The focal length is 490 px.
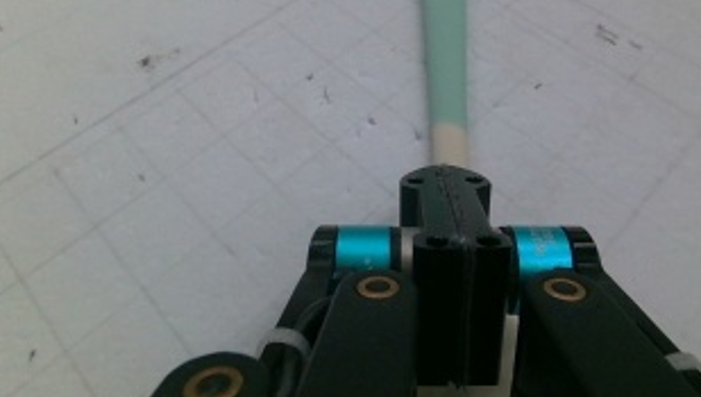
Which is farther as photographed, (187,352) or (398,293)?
(187,352)

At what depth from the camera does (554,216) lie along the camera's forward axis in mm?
123

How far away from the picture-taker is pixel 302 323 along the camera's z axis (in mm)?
72

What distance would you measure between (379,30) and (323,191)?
6.4 cm

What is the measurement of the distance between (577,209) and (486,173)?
25mm

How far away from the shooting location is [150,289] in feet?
0.405

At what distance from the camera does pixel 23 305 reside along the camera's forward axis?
12.5cm

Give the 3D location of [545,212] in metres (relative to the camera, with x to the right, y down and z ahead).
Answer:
(0.050, 0.004, 0.123)

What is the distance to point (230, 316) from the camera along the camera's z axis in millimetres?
118

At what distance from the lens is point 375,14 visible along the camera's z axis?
0.544 ft

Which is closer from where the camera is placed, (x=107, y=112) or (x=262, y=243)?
(x=262, y=243)

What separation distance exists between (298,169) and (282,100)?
0.026 meters

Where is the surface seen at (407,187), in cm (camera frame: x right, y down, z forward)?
(1.1, -0.2, 9.3)

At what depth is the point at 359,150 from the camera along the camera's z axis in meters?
0.138

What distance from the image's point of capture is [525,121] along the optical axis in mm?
138

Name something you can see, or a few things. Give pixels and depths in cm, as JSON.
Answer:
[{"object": "green handle", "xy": [445, 17], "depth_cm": 15.9}]

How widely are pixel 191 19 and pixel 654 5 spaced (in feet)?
0.521

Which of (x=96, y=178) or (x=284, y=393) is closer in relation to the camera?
(x=284, y=393)
